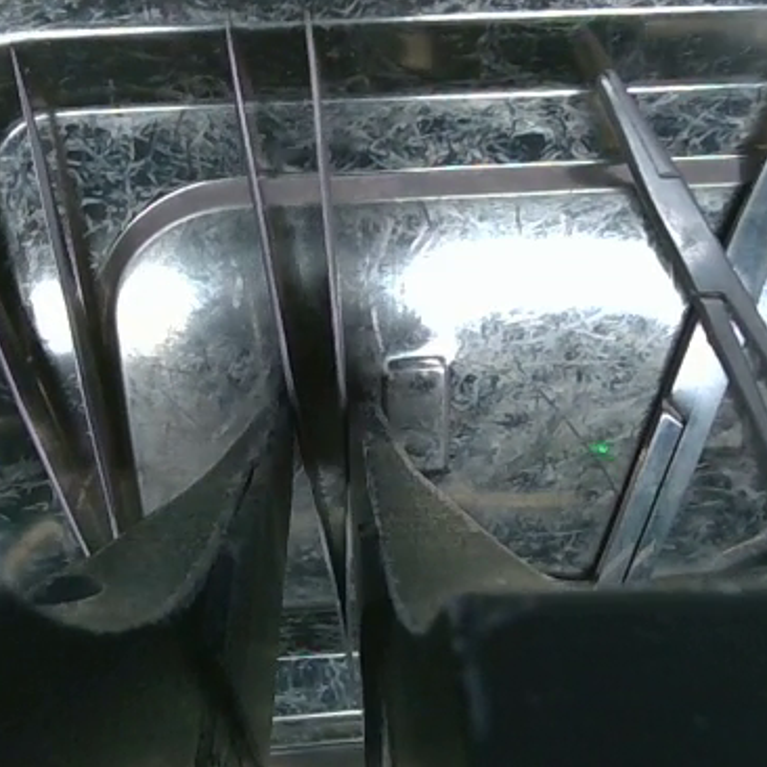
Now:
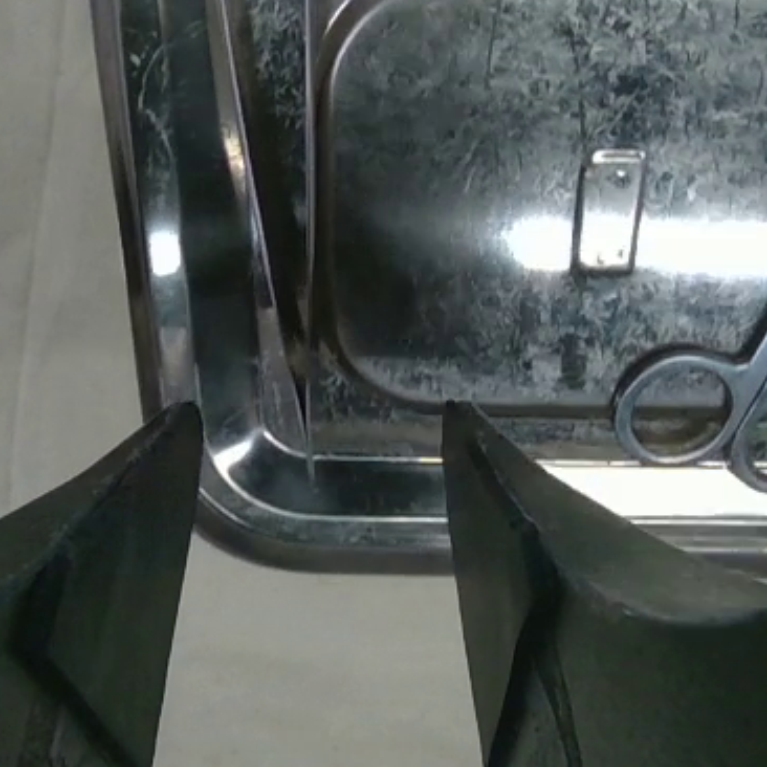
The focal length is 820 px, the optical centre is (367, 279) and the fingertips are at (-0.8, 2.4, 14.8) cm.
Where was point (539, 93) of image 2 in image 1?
[330, 309]
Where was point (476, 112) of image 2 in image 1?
[269, 331]
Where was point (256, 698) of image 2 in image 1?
out of view
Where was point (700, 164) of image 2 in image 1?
[502, 365]
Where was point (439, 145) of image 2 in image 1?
[234, 363]
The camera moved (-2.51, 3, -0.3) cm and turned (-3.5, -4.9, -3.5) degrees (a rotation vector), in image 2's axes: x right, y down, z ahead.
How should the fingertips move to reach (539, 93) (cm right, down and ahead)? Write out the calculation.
In image 1: (330, 309)
Lens distortion: small
With the camera's turn undone = (330, 309) rotated by (3.5, 4.9, 3.5) degrees = (400, 259)
Shift in y = 259 - 93 = 166 px
Pixels from centre = 259 - 279 = -20 px
Depth = (focal length × move down - pixels from centre × move ahead) / shift = (820 × 3 - (-20) × (-0.3)) / 166 = (2460 - 6) / 166 = 2454 / 166 = 14.8 cm
Right of the camera = (x - centre x) × depth / focal length = (539 - 367) × 14.8 / 820 = 3.1 cm
Down from the camera = (y - centre y) × depth / focal length = (93 - 279) × 14.8 / 820 = -3.4 cm
From the fingertips = (right, down, depth) - fingertips = (3.1, -3.4, 14.8) - (-0.8, 2.4, 14.8) = (3.9, -5.8, 0.0) cm
Between the fingers? no
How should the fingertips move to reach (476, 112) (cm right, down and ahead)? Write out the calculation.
In image 1: (269, 331)
Lens distortion: small
With the camera's turn undone = (269, 331) rotated by (3.5, 4.9, 3.5) degrees = (338, 277)
Shift in y = 277 - 112 = 165 px
Pixels from centre = 277 - 279 = -2 px
Depth = (focal length × move down - pixels from centre × move ahead) / shift = (820 × 3 - (-2) × (-0.3)) / 165 = (2460 - 0.6) / 165 = 2459.4 / 165 = 14.9 cm
Right of the camera = (x - centre x) × depth / focal length = (476 - 367) × 14.9 / 820 = 2.0 cm
Down from the camera = (y - centre y) × depth / focal length = (112 - 279) × 14.9 / 820 = -3.0 cm
From the fingertips = (right, down, depth) - fingertips = (2.0, -3.0, 14.9) - (-0.8, 2.4, 14.8) = (2.8, -5.4, 0.1) cm
Between the fingers? no
